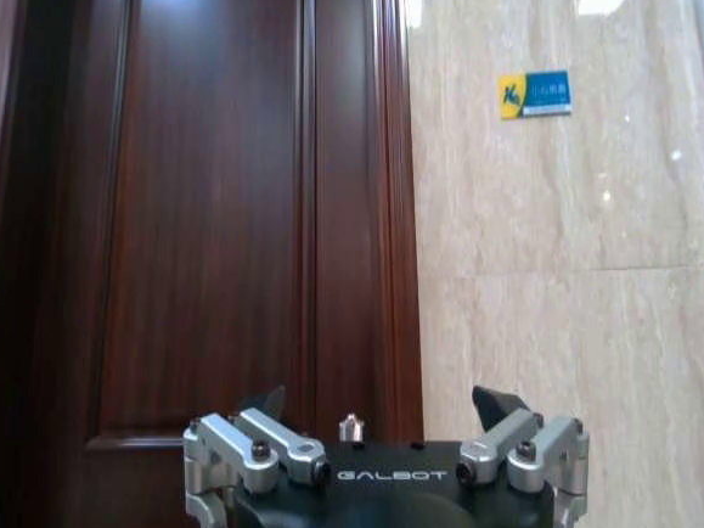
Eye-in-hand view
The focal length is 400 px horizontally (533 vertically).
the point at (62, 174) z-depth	679mm
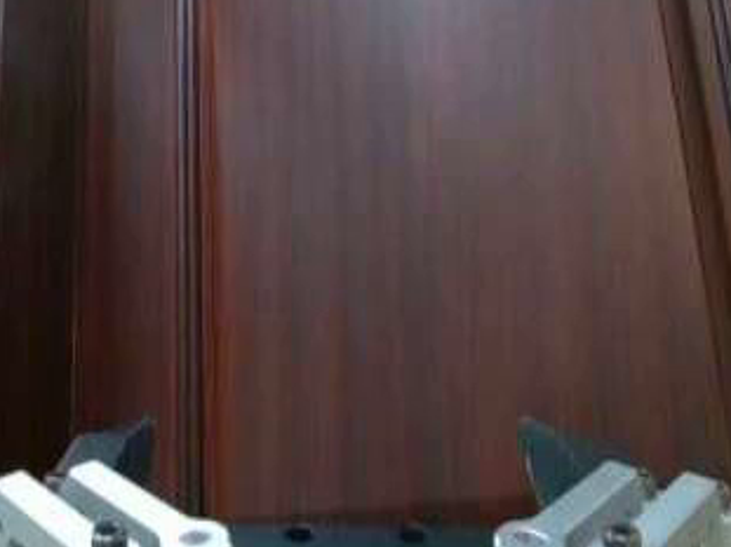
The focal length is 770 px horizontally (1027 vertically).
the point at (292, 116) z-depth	636mm
